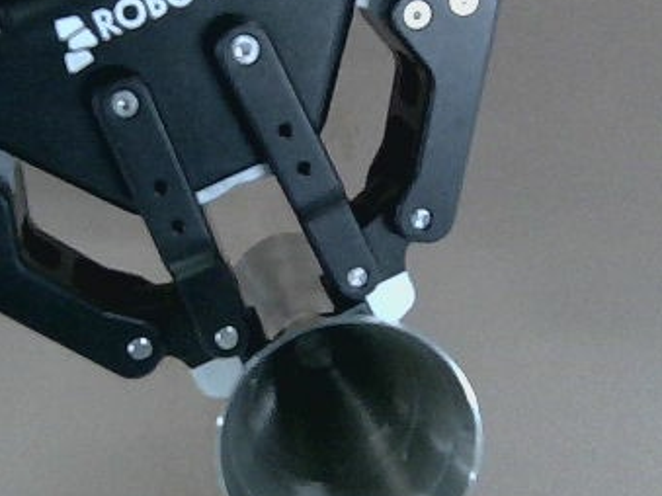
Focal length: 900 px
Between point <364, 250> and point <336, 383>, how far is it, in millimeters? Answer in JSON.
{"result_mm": 32}
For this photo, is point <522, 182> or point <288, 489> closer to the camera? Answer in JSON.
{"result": "point <288, 489>"}
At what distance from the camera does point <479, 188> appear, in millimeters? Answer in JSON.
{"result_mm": 365}
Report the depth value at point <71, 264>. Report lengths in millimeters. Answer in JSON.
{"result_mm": 191}
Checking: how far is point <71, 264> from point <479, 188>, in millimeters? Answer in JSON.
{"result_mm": 210}
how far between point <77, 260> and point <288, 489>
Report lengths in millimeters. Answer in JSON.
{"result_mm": 68}
